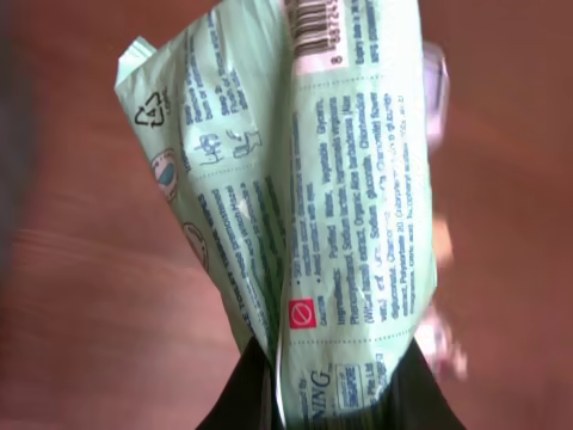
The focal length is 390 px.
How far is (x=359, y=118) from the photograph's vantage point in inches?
2.67

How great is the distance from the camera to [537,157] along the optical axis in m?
0.671

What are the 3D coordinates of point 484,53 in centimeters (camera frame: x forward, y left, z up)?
(56.4, -30.1, 24.6)

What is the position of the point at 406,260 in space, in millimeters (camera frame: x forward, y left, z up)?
(69, -22, -8)

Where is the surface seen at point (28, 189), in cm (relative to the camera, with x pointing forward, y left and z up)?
(40.0, 25.3, 2.5)

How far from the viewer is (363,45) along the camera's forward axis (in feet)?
0.223

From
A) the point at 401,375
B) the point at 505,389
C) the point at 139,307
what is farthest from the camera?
the point at 505,389

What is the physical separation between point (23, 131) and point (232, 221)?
1.393ft

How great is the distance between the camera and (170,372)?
396mm

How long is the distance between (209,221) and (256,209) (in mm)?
11

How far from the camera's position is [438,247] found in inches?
21.45

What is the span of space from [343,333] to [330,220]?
0.81 inches

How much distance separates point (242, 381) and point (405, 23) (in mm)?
71

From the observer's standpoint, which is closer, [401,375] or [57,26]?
[401,375]

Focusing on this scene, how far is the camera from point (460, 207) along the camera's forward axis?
1.893 ft

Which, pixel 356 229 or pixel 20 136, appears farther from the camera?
pixel 20 136

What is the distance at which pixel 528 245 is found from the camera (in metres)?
0.605

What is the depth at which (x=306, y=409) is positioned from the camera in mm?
73

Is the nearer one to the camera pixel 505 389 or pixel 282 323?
pixel 282 323

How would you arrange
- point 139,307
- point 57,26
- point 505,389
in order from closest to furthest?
point 139,307 < point 57,26 < point 505,389

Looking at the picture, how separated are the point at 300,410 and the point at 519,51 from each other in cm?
67.9

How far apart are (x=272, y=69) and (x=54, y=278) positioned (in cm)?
38.6

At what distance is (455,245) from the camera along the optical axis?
556 millimetres
